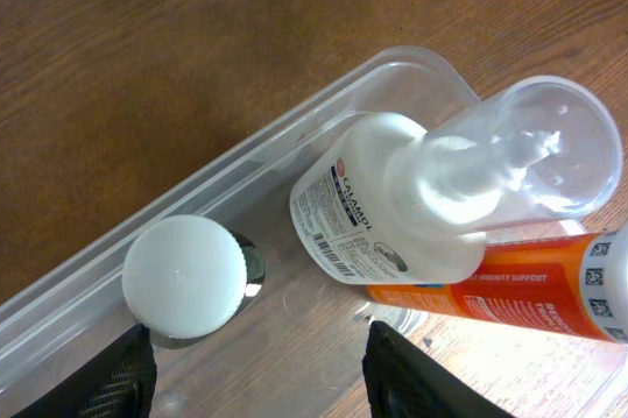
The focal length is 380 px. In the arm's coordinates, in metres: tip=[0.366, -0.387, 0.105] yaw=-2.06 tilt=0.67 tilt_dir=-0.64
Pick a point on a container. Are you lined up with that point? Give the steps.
Container: pixel (276, 366)
Where the gripper would land, going straight down: (236, 313)
Error right in the image ≈ 0.022 m
Error up in the image ≈ -0.027 m
Image right, in the arm's axes = (cos(yaw), sin(yaw)) = (cos(-2.06), sin(-2.06)) = (-0.470, -0.883)
Image up, in the arm's axes = (-sin(yaw), cos(yaw)) = (0.883, -0.470)
Move = error right · image right + error up · image up = 0.022 · (-0.470, -0.883) + (-0.027) · (0.883, -0.470) = (-0.034, -0.007) m
New position = tip + move = (0.366, -0.387) + (-0.034, -0.007) = (0.332, -0.394) m
Length of the move = √((-0.034)² + (-0.007)²) = 0.035 m
Lined up (within 0.02 m)? 0.035 ≥ 0.02, so no
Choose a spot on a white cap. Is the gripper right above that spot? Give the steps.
White cap: pixel (185, 267)
Where the gripper would land, going straight down: (236, 313)
Error right in the image ≈ -0.019 m
Error up in the image ≈ 0.018 m
Image right, in the arm's axes = (cos(yaw), sin(yaw)) = (cos(-2.06), sin(-2.06)) = (-0.470, -0.883)
Image up, in the arm's axes = (-sin(yaw), cos(yaw)) = (0.883, -0.470)
Move = error right · image right + error up · image up = -0.019 · (-0.470, -0.883) + 0.018 · (0.883, -0.470) = (0.025, 0.008) m
New position = tip + move = (0.366, -0.387) + (0.025, 0.008) = (0.391, -0.379) m
Length of the move = √(0.025² + 0.008²) = 0.026 m
Lined up (within 0.02 m)? 0.026 ≥ 0.02, so no
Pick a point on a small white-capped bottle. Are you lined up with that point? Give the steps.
Small white-capped bottle: pixel (406, 191)
Where the gripper would land, going straight down: (236, 313)
Error right in the image ≈ 0.041 m
Error up in the image ≈ 0.041 m
Image right, in the arm's axes = (cos(yaw), sin(yaw)) = (cos(-2.06), sin(-2.06)) = (-0.470, -0.883)
Image up, in the arm's axes = (-sin(yaw), cos(yaw)) = (0.883, -0.470)
Move = error right · image right + error up · image up = 0.041 · (-0.470, -0.883) + 0.041 · (0.883, -0.470) = (0.017, -0.055) m
New position = tip + move = (0.366, -0.387) + (0.017, -0.055) = (0.383, -0.442) m
Length of the move = √(0.017² + (-0.055)²) = 0.058 m
Lined up (within 0.02 m)? 0.058 ≥ 0.02, so no
